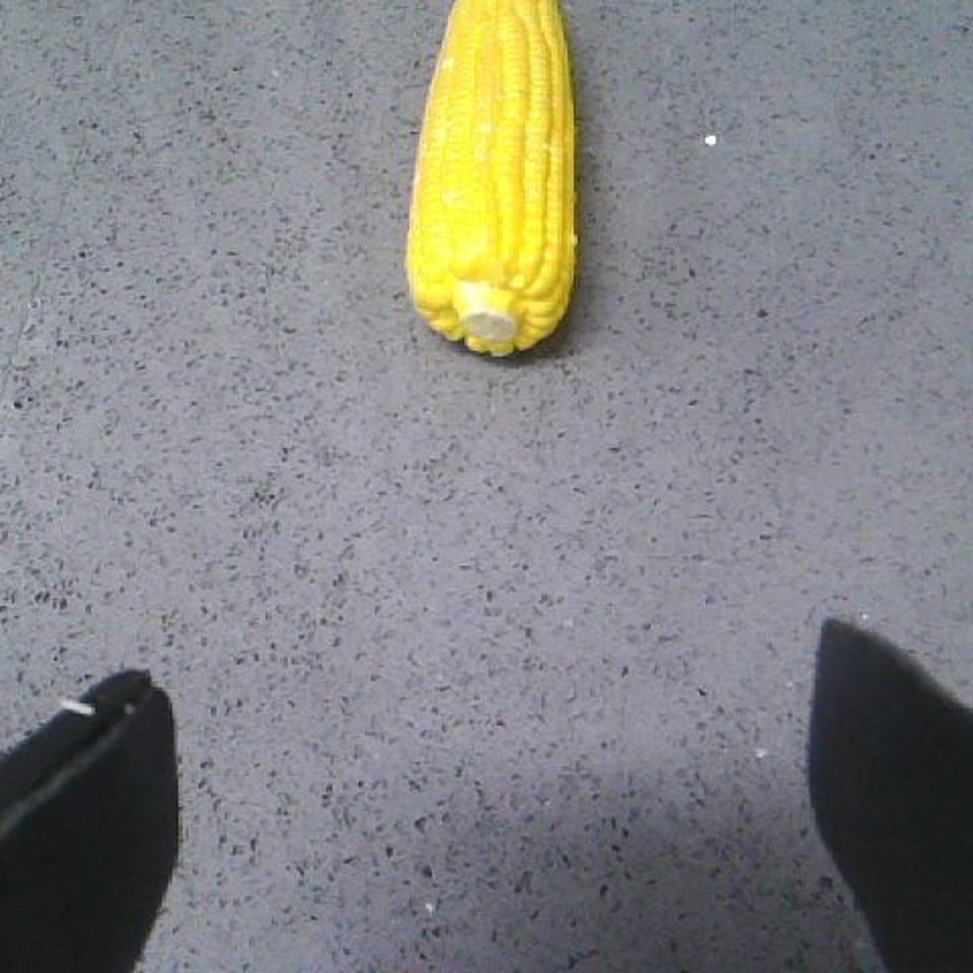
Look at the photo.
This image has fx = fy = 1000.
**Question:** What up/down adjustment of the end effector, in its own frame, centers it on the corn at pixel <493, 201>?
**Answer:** Up by 1.6 inches.

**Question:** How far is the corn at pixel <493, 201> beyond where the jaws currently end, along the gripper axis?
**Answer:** 7.8 inches.

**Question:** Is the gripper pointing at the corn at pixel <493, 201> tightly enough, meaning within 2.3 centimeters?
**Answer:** No.

